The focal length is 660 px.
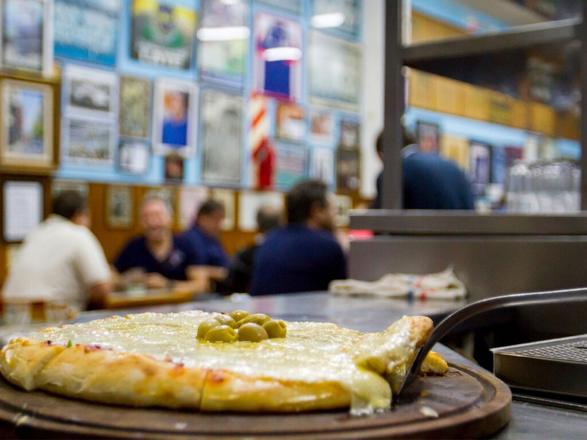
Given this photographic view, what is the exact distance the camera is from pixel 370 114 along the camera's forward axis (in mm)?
8477

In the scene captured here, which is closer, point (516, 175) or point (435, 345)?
point (435, 345)

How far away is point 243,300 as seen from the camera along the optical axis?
2314 mm

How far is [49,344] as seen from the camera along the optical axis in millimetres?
955

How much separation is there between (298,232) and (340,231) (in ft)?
13.7

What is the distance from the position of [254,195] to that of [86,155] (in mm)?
2060

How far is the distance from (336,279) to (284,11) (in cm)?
480

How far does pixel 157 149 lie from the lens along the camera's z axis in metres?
6.28

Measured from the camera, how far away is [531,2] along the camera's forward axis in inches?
107

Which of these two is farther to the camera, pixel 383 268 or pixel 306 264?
pixel 306 264

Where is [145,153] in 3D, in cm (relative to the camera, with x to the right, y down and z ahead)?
(-139, -63, 618)

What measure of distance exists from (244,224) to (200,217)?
956 mm

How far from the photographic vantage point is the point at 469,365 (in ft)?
3.63

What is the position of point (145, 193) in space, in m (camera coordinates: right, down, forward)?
(-1.37, -0.25, 6.11)

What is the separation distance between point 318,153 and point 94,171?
298 centimetres

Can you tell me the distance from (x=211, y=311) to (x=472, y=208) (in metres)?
1.86

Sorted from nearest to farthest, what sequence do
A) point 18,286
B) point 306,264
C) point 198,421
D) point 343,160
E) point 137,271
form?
point 198,421 < point 306,264 < point 18,286 < point 137,271 < point 343,160

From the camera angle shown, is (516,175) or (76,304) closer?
(516,175)

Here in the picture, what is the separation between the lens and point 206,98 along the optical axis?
6672 mm

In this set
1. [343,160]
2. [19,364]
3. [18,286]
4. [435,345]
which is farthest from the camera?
[343,160]

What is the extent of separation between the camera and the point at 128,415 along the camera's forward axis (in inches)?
30.0

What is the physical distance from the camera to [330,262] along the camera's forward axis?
3.52 metres

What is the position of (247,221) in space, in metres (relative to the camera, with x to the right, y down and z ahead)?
(-0.50, 0.02, 7.18)
